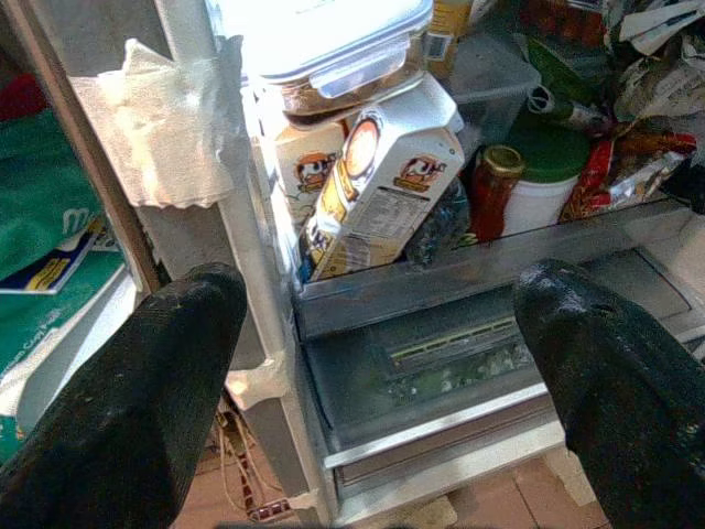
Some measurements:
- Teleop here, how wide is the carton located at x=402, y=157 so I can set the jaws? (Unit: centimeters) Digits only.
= 8.7
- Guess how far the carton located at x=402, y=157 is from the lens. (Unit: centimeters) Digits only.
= 33.1
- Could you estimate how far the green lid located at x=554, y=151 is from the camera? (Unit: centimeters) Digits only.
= 42.6
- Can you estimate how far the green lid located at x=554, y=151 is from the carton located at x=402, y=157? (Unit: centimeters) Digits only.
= 18.3
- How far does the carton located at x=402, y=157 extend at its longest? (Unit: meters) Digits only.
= 0.195
